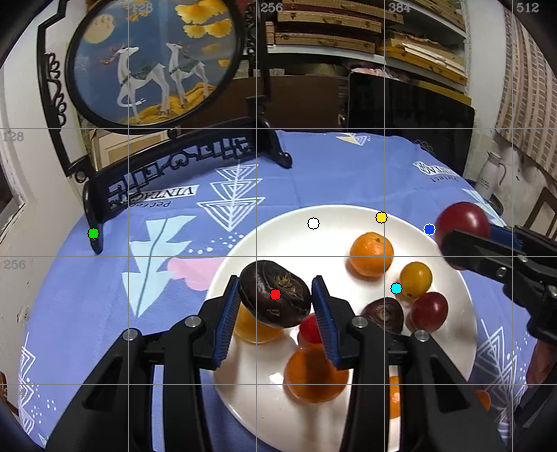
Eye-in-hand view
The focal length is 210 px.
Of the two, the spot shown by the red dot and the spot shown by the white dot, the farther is the spot shown by the white dot.
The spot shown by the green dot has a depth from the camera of 24.7 cm.
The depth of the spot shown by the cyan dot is 19.2 cm.
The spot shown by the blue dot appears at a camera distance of 25.8 cm.
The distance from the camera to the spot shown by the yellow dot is 23.4 cm.
